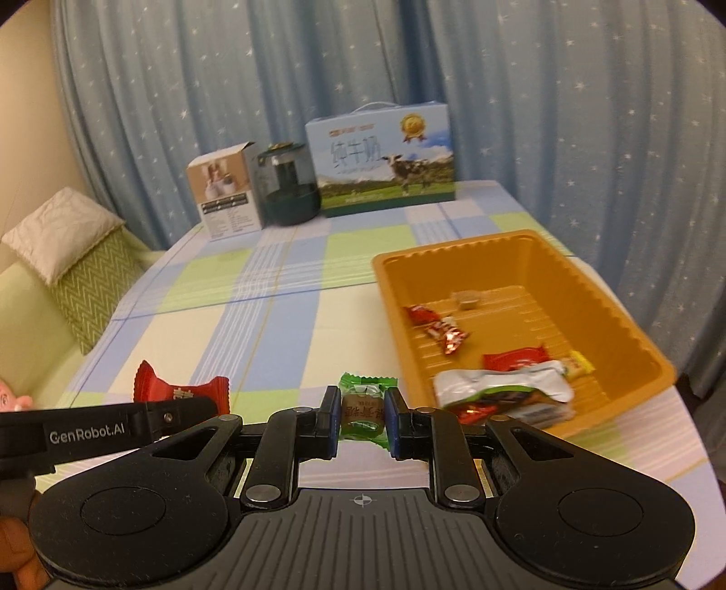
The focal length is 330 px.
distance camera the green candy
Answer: about 13.1 cm
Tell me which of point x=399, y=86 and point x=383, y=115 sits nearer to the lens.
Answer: point x=383, y=115
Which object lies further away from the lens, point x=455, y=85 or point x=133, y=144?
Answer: point x=133, y=144
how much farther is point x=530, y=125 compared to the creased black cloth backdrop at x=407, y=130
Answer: can't see any creased black cloth backdrop
